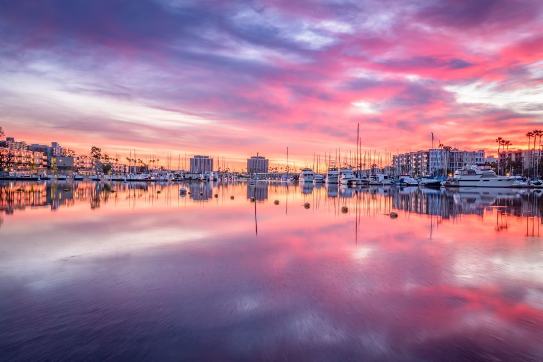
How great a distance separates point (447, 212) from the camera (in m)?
31.5

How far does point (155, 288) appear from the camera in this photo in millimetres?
9531

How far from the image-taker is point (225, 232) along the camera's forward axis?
63.8 ft

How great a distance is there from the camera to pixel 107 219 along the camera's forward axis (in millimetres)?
24031

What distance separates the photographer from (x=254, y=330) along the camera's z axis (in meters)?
6.95

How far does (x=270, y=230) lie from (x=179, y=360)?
14740 millimetres

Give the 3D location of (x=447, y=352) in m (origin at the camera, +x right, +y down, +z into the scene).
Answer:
(3.52, 3.43, 6.27)

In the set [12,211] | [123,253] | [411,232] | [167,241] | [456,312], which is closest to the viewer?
[456,312]

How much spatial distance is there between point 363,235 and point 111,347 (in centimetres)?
1560

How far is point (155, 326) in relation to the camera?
7031 millimetres

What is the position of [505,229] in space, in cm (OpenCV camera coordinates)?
(1586, 328, 2127)

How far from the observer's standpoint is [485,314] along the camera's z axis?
8.15 meters

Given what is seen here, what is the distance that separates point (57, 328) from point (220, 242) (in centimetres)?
988

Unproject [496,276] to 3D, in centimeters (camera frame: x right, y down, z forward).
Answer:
(817, 346, 1139)

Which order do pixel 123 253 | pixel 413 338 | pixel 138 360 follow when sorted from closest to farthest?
pixel 138 360, pixel 413 338, pixel 123 253

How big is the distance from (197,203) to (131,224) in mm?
17383

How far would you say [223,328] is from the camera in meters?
6.98

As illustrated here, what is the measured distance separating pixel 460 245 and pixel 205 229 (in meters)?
14.6

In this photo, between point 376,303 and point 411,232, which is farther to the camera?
point 411,232

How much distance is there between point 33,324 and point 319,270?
8591 mm

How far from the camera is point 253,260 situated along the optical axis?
42.6ft

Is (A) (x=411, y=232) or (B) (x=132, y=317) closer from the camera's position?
(B) (x=132, y=317)
